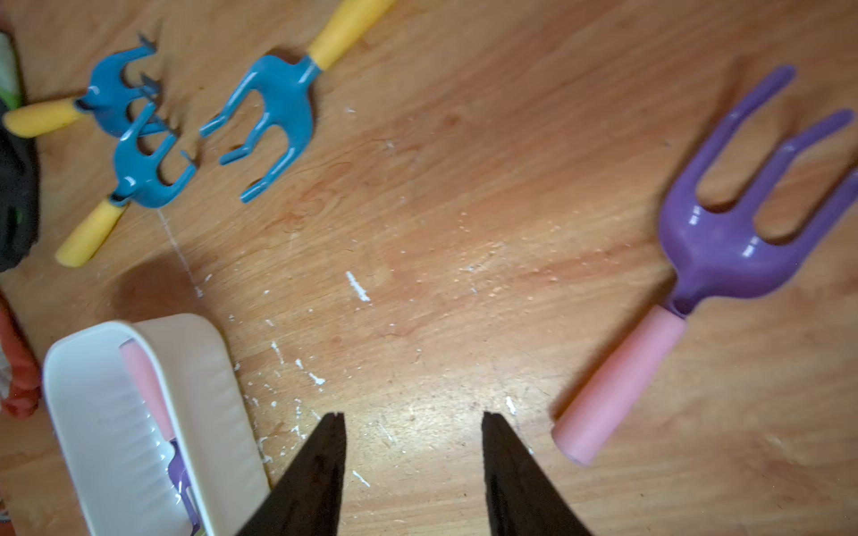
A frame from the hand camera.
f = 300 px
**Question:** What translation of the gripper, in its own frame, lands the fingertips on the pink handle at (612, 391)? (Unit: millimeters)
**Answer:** Right: 113 mm, down: 56 mm, forward: 66 mm

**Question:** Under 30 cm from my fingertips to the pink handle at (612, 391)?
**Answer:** Yes

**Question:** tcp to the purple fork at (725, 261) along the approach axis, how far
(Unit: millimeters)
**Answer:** 89 mm

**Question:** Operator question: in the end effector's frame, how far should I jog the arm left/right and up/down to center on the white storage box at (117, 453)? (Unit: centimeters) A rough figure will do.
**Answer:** Left: 31 cm, down: 21 cm

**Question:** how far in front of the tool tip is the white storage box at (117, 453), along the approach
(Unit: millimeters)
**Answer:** 126 mm

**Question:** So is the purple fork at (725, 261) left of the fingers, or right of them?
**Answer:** Right

